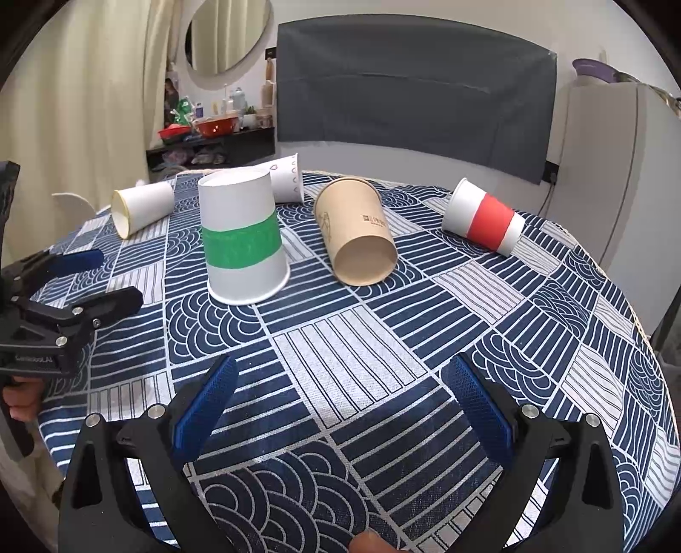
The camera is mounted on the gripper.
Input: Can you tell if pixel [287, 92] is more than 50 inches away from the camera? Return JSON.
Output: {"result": false}
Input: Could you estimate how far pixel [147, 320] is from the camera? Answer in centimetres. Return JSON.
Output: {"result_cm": 16.7}
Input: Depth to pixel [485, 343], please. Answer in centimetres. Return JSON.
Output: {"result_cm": 16.5}
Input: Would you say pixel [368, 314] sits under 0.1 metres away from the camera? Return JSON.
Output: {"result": false}
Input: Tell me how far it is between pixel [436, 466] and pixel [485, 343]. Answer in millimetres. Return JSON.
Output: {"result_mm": 99}
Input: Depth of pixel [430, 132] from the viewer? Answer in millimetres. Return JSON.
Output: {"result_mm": 832}
